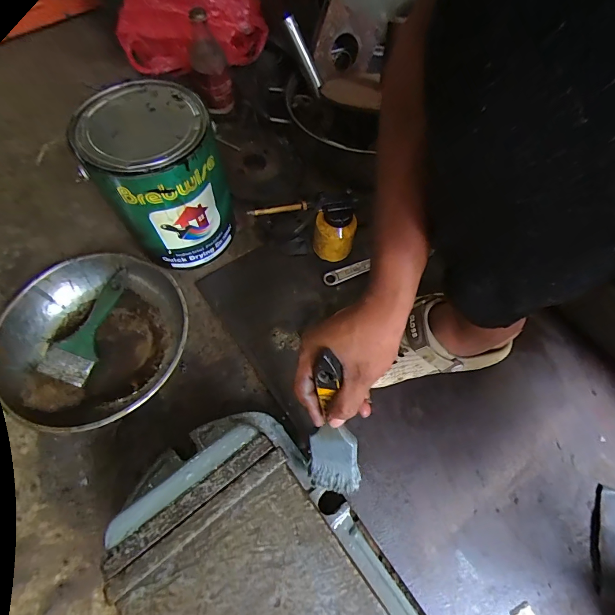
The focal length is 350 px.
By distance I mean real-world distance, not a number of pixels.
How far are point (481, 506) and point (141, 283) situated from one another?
56.3 centimetres

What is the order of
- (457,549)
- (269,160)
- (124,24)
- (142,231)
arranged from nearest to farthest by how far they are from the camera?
1. (457,549)
2. (142,231)
3. (269,160)
4. (124,24)

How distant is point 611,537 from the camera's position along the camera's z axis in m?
0.41

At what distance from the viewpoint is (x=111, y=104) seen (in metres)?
0.47

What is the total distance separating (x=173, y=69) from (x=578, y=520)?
105.7cm

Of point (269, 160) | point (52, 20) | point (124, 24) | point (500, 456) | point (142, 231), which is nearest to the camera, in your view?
point (500, 456)

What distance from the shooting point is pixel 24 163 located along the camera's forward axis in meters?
0.75

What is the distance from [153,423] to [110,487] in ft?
0.29

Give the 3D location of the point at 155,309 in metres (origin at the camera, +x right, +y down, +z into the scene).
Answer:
(-0.239, 0.003, 0.558)

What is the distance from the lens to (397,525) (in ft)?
1.36

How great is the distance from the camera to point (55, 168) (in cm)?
73.1

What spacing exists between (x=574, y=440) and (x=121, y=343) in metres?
0.64

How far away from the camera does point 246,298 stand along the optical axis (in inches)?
22.43

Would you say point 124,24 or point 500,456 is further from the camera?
point 124,24

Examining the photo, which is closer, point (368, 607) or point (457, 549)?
point (368, 607)

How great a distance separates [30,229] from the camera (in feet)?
2.16

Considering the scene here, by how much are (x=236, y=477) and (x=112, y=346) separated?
0.31 metres

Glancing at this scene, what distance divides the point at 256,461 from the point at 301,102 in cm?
61.1

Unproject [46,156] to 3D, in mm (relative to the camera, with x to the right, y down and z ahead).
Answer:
(-546, -317, 742)

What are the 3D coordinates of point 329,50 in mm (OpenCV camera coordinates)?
(41, -467, 645)

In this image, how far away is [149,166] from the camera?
0.41 m

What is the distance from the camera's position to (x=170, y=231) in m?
0.50
